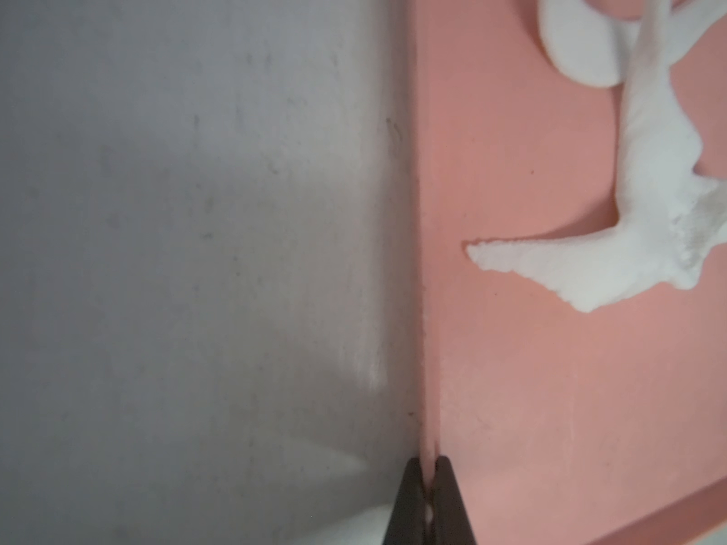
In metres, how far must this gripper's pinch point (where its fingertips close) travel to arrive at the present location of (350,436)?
0.019

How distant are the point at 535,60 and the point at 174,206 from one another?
0.097 meters

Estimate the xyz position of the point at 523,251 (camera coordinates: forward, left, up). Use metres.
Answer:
(0.086, -0.048, 0.006)

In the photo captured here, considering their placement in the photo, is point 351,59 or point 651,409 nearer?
point 351,59

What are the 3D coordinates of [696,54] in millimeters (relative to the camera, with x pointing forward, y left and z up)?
(92, -114, 71)

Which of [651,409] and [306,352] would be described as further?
[651,409]

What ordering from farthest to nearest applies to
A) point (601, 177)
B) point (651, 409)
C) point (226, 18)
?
point (651, 409)
point (601, 177)
point (226, 18)

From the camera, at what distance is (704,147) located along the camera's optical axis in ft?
0.328

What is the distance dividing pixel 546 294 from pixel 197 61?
0.105 meters

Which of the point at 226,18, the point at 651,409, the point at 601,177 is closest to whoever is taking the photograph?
the point at 226,18

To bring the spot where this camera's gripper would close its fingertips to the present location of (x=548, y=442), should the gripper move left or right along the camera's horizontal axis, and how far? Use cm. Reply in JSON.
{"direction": "right", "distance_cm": 5.4}

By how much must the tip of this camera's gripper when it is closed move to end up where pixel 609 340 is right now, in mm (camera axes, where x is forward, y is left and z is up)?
(9, -78, 30)

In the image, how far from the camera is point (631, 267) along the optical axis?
0.305 feet

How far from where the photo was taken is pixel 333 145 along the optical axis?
2.94 inches

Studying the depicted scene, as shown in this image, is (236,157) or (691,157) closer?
(236,157)

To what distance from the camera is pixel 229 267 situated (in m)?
0.075

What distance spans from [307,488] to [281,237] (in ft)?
0.220

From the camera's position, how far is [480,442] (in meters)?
0.094

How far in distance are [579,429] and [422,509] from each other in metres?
0.078

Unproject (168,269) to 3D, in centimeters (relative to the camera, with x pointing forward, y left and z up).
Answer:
(7.2, 4.1, 0.0)

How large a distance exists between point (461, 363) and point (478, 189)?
1.87 inches

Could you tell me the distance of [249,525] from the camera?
8.6 cm

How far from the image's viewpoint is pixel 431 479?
0.271ft

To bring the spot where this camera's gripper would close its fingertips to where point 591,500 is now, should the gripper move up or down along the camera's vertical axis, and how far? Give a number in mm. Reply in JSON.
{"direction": "down", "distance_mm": 35}

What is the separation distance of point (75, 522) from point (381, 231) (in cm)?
9.2

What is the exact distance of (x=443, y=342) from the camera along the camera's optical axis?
85 millimetres

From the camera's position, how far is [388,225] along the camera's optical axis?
8.0 cm
